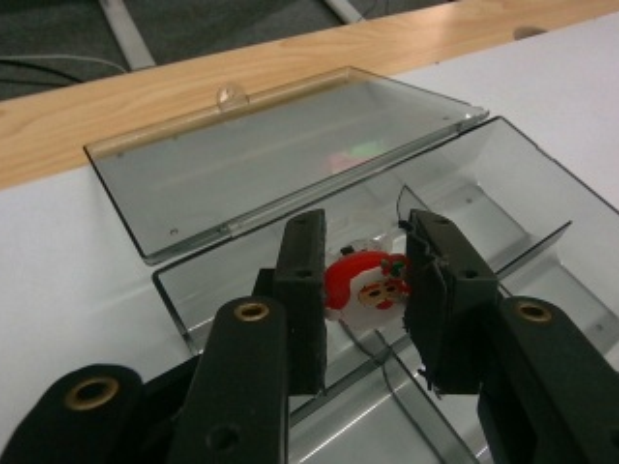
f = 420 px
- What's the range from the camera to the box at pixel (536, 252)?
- Approximately 20.2 cm.
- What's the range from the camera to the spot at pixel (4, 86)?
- Approximately 111.1 cm.
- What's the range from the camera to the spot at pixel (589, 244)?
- Approximately 19.6 cm.
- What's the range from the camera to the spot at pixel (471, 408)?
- Approximately 16.9 cm.
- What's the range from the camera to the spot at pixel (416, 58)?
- Approximately 34.8 cm.
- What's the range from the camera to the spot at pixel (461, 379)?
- Approximately 7.9 cm.
